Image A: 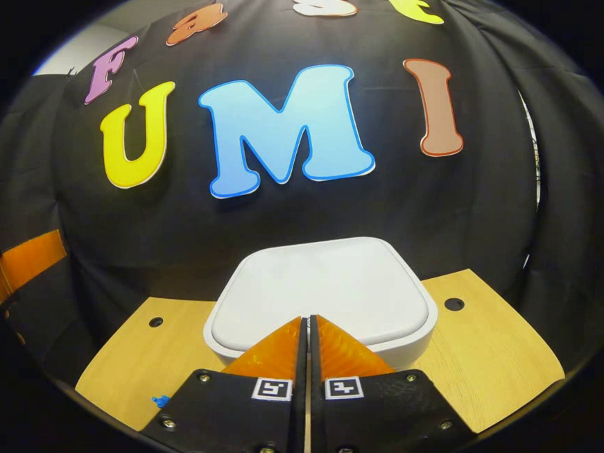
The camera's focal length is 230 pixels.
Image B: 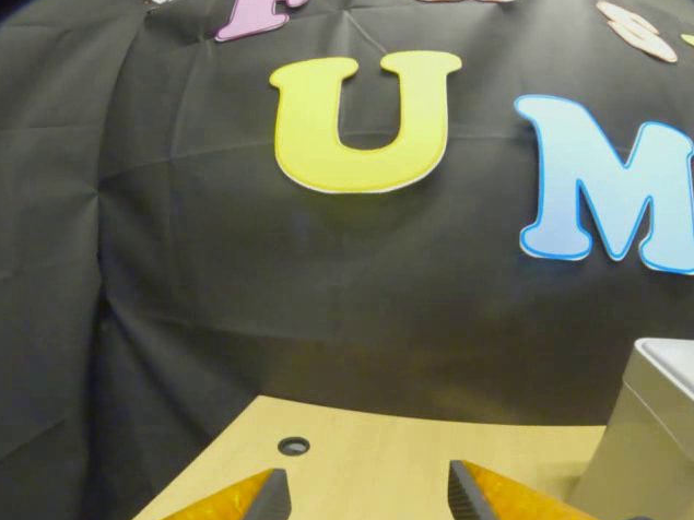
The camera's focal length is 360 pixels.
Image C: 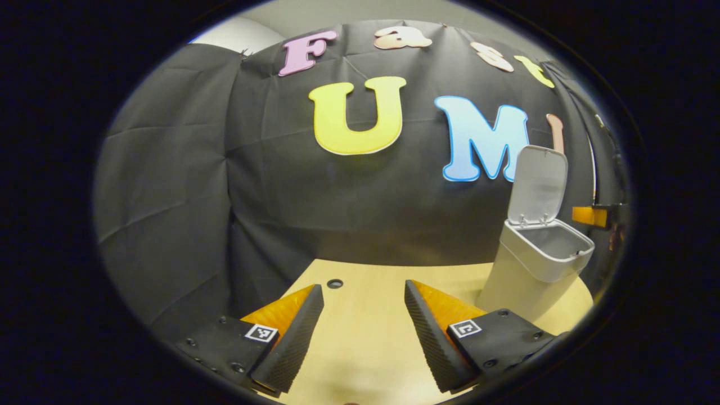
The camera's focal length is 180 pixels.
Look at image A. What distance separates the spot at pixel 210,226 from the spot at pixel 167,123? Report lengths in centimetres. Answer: Roughly 32.1cm in a straight line.
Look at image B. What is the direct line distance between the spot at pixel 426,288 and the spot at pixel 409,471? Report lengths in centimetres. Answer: I get 36.5cm.
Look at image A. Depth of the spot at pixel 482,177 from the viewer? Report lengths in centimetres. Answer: Its depth is about 43.3cm.
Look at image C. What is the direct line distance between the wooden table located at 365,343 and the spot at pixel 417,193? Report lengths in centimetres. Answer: I get 54.8cm.
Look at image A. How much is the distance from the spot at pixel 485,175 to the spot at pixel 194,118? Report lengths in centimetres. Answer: Looks like 75.3cm.
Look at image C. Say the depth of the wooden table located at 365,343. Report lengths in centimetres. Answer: 33.2cm from the camera.
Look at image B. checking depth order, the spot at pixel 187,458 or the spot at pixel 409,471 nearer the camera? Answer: The spot at pixel 409,471 is nearer.
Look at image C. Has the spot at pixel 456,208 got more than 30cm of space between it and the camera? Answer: yes
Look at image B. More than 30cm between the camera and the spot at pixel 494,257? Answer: yes
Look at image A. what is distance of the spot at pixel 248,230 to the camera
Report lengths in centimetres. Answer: Depth: 49.3cm.
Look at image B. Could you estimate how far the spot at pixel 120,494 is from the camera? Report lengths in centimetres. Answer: I'd estimate 68.0cm.
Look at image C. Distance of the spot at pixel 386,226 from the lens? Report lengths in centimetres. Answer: It's 64.7cm away.
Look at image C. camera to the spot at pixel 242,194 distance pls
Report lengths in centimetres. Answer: 77.0cm from the camera.
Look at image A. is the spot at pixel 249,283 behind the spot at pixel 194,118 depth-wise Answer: no
